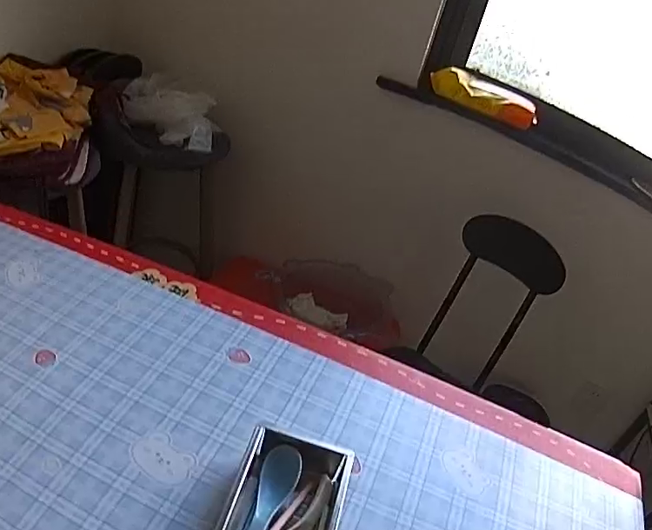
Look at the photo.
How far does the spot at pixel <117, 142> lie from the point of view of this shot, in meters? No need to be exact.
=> It's about 1.11 m away.
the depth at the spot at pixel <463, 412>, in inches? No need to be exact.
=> It's about 25 in away.
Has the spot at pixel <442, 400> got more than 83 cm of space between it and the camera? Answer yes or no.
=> no
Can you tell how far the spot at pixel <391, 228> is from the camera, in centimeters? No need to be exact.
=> The spot at pixel <391, 228> sits about 136 cm away.
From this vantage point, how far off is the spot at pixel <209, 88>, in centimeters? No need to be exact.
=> Depth: 133 cm.
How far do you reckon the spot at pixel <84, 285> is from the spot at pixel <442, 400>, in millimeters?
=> Straight line: 482 mm.
